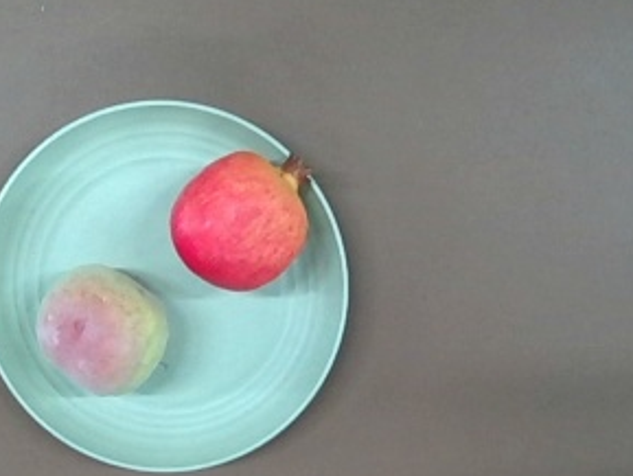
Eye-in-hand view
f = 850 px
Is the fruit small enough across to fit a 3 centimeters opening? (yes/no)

no

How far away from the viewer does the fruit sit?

about 45.6 centimeters

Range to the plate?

about 54.2 centimeters

